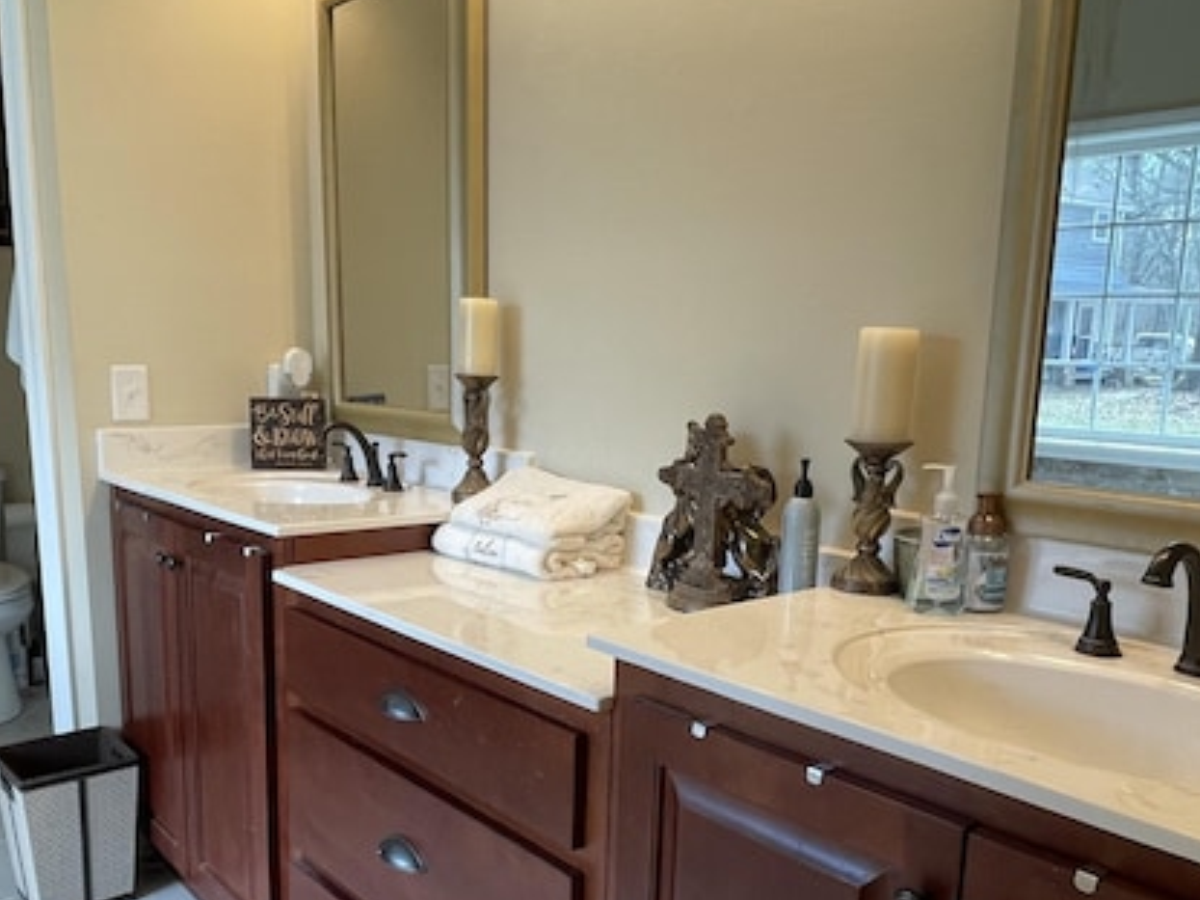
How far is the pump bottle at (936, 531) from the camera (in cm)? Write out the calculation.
Endpoints: (948, 464), (932, 611)
Physical span ~ 18.7 cm
Span in the image = sqrt((948 - 932)**2 + (611 - 464)**2) = 148 px
Focal length ~ 1050 px
Depth = focal length * physical span / span in the image = 1050 * 18.7 / 148 = 132.7 cm
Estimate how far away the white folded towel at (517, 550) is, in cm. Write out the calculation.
Endpoints: (431, 548), (623, 560)
Physical span ~ 33.0 cm
Span in the image = sqrt((623 - 431)**2 + (560 - 548)**2) = 192 px
Depth = focal length * physical span / span in the image = 1050 * 33.0 / 192 = 180.5 cm
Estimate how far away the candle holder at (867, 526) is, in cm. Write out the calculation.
Endpoints: (879, 441), (862, 594)
Physical span ~ 20.9 cm
Span in the image = sqrt((879 - 862)**2 + (594 - 441)**2) = 154 px
Depth = focal length * physical span / span in the image = 1050 * 20.9 / 154 = 142.5 cm
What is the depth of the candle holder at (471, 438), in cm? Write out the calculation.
Endpoints: (477, 374), (471, 496)
Physical span ~ 24.1 cm
Span in the image = sqrt((477 - 471)**2 + (496 - 374)**2) = 122 px
Depth = focal length * physical span / span in the image = 1050 * 24.1 / 122 = 207.4 cm
